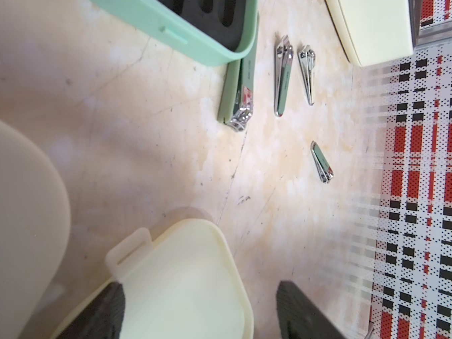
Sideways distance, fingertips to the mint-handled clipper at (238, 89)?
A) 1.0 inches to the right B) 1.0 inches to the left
A) 1.0 inches to the right
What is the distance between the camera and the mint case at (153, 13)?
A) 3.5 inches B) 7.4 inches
A) 3.5 inches
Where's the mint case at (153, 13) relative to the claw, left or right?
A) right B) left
B) left
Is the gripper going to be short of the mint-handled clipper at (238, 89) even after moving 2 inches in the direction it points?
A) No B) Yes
B) Yes
